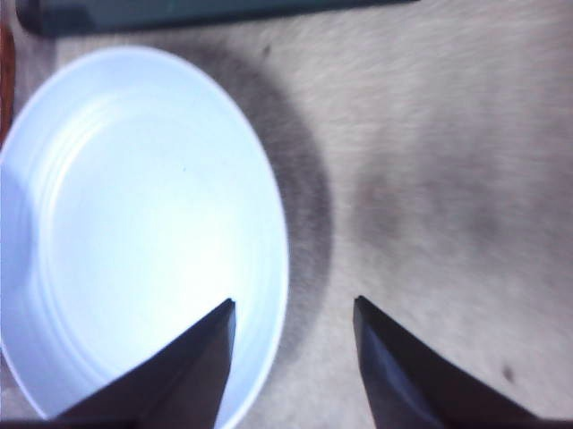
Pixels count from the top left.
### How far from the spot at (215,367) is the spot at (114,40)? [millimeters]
Around 204 millimeters

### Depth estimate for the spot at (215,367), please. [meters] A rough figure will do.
Around 0.10 meters

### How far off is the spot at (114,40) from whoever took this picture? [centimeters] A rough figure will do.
Around 23 centimeters

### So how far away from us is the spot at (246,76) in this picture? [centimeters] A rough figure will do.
Around 19 centimeters

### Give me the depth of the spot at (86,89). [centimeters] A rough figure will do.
Around 22 centimeters

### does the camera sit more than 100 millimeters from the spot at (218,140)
Yes

